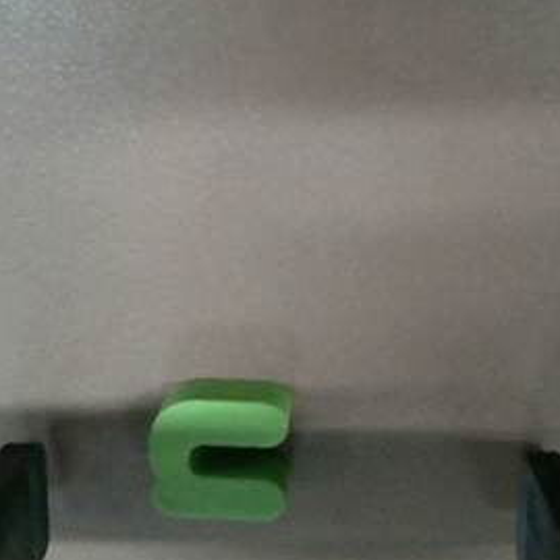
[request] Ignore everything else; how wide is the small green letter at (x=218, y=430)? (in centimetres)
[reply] 2.3
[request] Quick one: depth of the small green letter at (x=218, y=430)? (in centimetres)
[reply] 13.8
